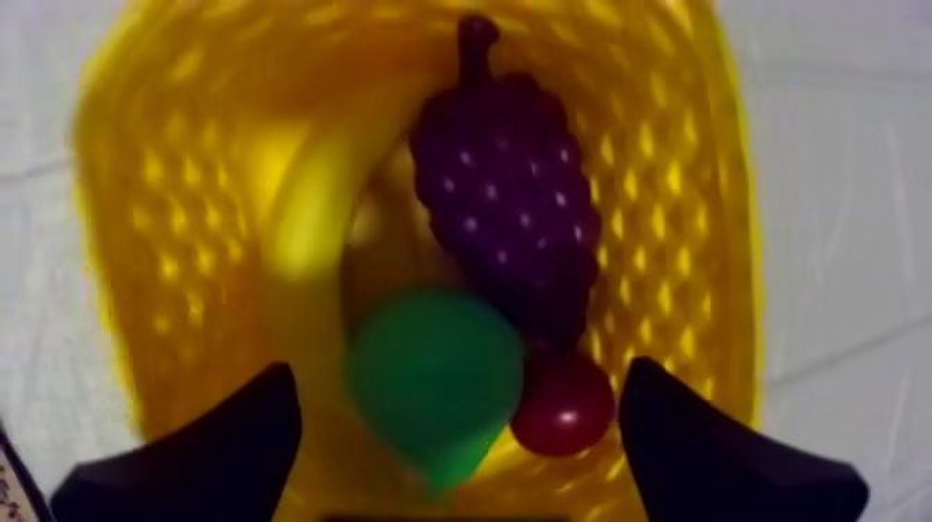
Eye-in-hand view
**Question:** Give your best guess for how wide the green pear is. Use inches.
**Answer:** Approximately 2.2 inches.

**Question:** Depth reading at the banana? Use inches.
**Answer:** Approximately 6.7 inches.

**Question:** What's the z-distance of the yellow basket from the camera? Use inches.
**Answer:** Approximately 5.0 inches.

